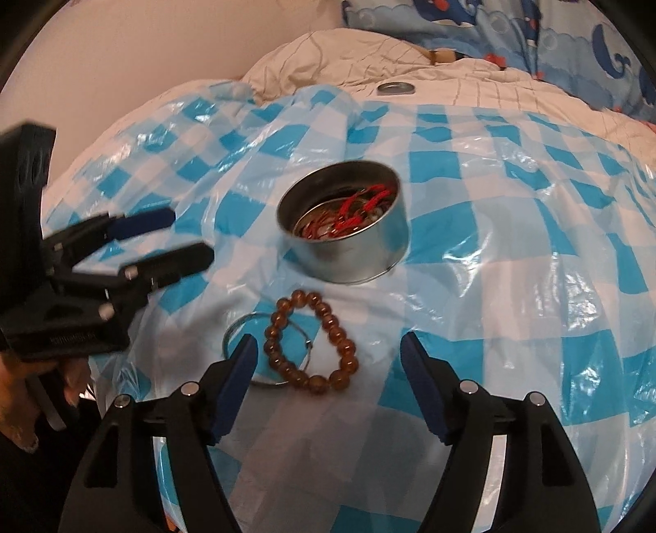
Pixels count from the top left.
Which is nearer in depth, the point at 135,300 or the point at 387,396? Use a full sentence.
Between the point at 135,300 and the point at 387,396, the one more in the foreground is the point at 135,300.
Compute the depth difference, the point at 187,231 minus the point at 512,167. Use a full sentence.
Relative to the camera, the point at 187,231 is deeper than the point at 512,167 by 3.1 inches.
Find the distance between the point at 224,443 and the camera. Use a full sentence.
The point at 224,443 has a depth from the camera of 4.4 inches.
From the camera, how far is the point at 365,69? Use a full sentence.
The camera's distance to the point at 365,69 comes out to 24.3 inches.
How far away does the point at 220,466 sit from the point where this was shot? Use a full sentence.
In this image, the depth of the point at 220,466 is roughly 4.0 inches.
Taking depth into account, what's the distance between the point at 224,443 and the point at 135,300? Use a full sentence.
The point at 224,443 and the point at 135,300 are 3.6 inches apart.
